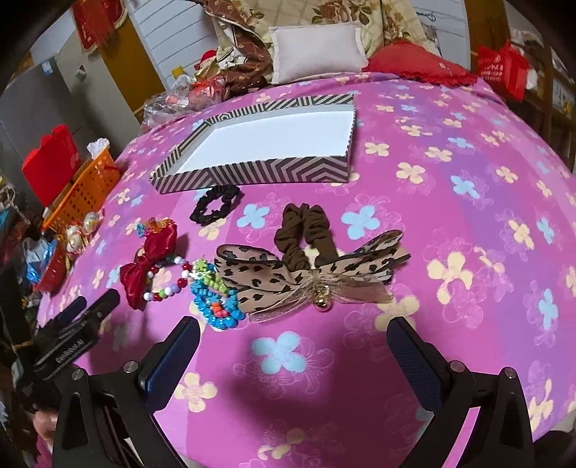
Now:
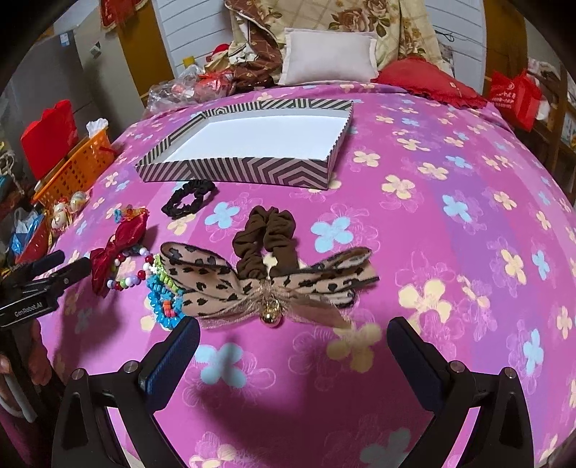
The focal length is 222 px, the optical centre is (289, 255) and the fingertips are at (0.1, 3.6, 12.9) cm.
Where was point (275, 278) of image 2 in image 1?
[322, 266]
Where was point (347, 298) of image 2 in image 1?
[387, 276]
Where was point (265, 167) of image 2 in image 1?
[288, 167]
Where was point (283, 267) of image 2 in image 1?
[324, 256]
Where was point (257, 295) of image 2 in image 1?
[309, 284]
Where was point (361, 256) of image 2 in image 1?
[394, 238]
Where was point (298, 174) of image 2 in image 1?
[320, 170]
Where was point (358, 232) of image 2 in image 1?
[383, 218]
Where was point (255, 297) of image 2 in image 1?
[307, 286]
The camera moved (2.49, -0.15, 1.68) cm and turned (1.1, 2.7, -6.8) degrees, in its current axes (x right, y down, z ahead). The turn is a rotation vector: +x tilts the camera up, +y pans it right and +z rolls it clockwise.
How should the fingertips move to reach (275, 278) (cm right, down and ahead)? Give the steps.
Match in image 1: (322, 266)
Lens distortion: small
With the camera's turn undone = (322, 266) rotated by (-1.1, -2.7, 6.8) degrees = (310, 273)
Disparity in x = 310 - 275 = 35 px
Pixels from centre = 310 - 289 = 21 px
Depth = (focal length * move right - pixels from centre * move ahead) / disparity = (222 * 2.49 - 21 * 1.68) / 35 = (552.78 - 35.28) / 35 = 517.5 / 35 = 14.8 cm
Right of the camera = (x - centre x) * depth / focal length = (275 - 289) * 14.8 / 222 = -0.9 cm
Down from the camera = (y - centre y) * depth / focal length = (278 - 255) * 14.8 / 222 = 1.5 cm
From the fingertips = (right, down, depth) - fingertips = (-0.9, 1.5, 14.8) - (0.1, 3.6, 12.9) = (-1.0, -2.1, 1.9) cm
Between the fingers? no
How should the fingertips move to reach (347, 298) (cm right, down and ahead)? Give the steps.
Match in image 1: (387, 276)
Lens distortion: too large to triangulate
Depth: about 13.9 cm
Right of the camera: about 3.8 cm
Down from the camera: about 2.8 cm
From the fingertips = (right, down, depth) - fingertips = (3.8, 2.8, 13.9) - (0.1, 3.6, 12.9) = (3.7, -0.8, 1.0) cm
Between the fingers? maybe
